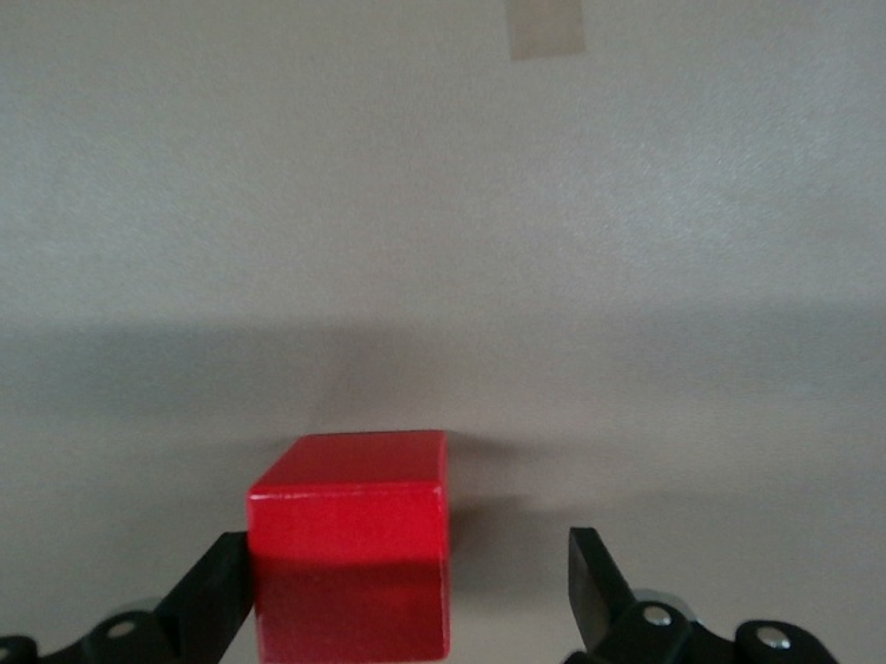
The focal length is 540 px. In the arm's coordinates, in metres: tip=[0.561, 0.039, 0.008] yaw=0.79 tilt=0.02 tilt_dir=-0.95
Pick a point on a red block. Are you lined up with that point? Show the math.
Red block: at (349, 515)
Going straight down, the gripper lands at: (413, 540)
Error right in the picture ≈ -0.013 m
Error up in the picture ≈ 0.023 m
Picture right, in the arm's axes = (cos(yaw), sin(yaw)) = (cos(0.79), sin(0.79)) = (0.704, 0.710)
Picture up, in the arm's axes = (-sin(yaw), cos(yaw)) = (-0.710, 0.704)
Move = error right × picture right + error up × picture up = -0.013 × (0.704, 0.710) + 0.023 × (-0.710, 0.704) = (-0.025, 0.007) m
Target = tip + move = (0.561, 0.039) + (-0.025, 0.007) = (0.536, 0.046) m
Distance to move = √((-0.025)² + 0.007²) = 0.026 m
Lined up (within 0.02 m)? 0.026 ≥ 0.02, so no
